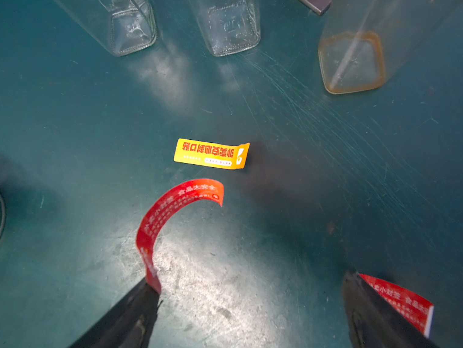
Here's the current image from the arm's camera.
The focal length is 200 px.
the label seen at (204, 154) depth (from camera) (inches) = 8
